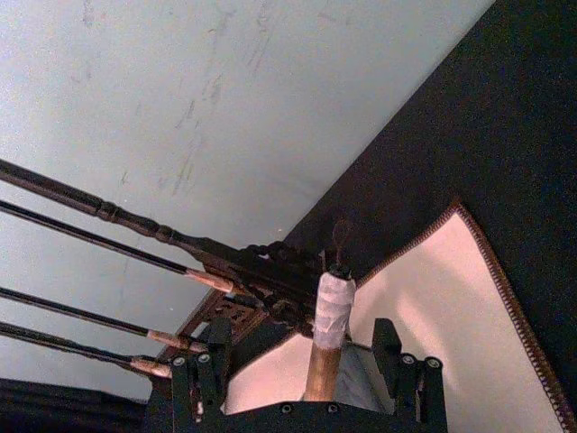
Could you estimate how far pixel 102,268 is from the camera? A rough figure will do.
It's about 56 cm away.

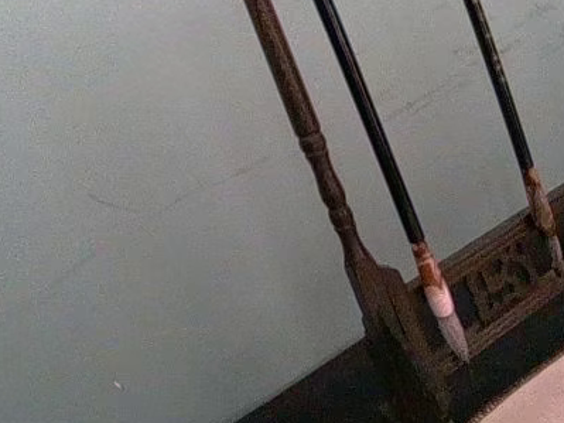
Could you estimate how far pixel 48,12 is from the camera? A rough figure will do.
It's about 35 cm away.

